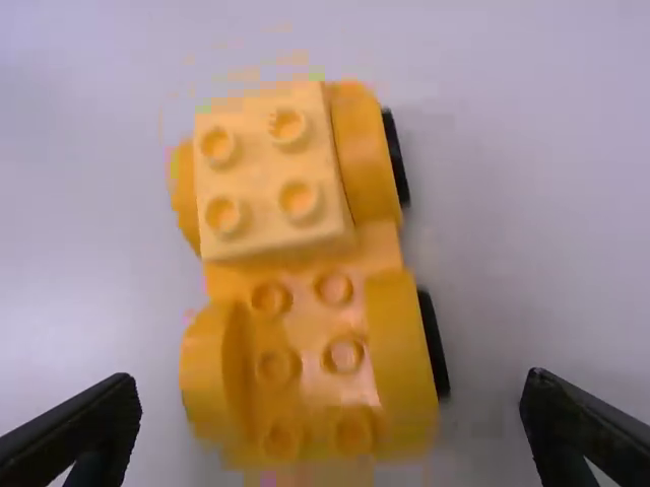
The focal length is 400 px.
The actual distance between the spot at pixel (618, 434) and the spot at pixel (556, 287) is close to 46 millimetres.
Comparing the spot at pixel (556, 287) with the spot at pixel (618, 434), the object at greater depth is the spot at pixel (556, 287).
From the viewpoint of this photo, the spot at pixel (129, 357) is 130 millimetres away.
A straight line from the spot at pixel (308, 213) to the spot at pixel (129, 357) would be 90 millimetres long.
Between the spot at pixel (308, 213) and the spot at pixel (568, 56), the nearer to the camera turns out to be the spot at pixel (308, 213).
The estimated depth of the spot at pixel (630, 70) from the camera is 109 millimetres.
The spot at pixel (108, 380) lies at roughly 86 millimetres from the camera.
